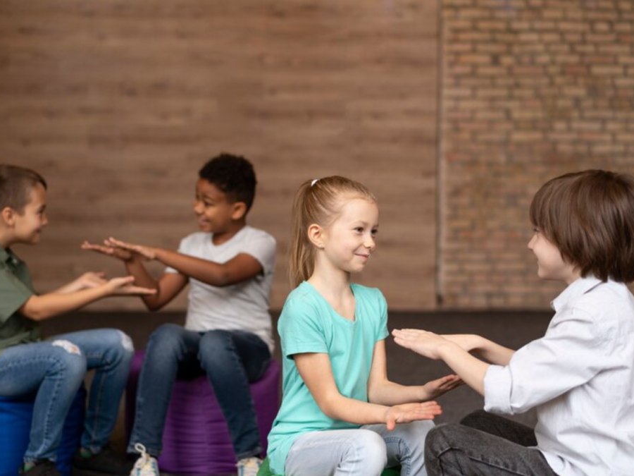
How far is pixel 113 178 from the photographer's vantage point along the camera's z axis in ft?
20.7

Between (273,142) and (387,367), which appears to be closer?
(387,367)

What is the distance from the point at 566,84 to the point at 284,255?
230 centimetres

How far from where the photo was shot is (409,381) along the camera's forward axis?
4259mm

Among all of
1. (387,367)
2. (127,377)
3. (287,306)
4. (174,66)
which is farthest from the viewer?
(174,66)

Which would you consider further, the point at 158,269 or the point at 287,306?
the point at 158,269

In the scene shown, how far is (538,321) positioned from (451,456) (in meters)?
4.27

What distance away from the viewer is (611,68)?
6356mm

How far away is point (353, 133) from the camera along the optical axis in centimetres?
633

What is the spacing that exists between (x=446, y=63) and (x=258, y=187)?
61.5 inches

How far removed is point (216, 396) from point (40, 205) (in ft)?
2.75

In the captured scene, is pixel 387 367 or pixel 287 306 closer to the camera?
pixel 287 306

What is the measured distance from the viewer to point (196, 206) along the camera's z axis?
316cm

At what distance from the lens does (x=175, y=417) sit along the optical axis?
117 inches

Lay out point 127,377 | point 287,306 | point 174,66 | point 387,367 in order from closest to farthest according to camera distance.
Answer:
point 287,306, point 127,377, point 387,367, point 174,66

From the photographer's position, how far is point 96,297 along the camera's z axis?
9.09 ft

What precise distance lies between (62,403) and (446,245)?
411 cm

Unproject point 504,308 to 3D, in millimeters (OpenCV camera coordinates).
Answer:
(1332, 500, 6446)

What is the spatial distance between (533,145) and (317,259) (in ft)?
14.9

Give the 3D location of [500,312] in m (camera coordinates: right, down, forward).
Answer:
(1.28, 0.52, 6.32)

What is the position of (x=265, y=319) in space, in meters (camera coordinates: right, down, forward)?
(-0.18, 0.29, 3.21)

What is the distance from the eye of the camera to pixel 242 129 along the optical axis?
6288 mm

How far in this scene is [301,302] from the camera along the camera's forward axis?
2.06 metres
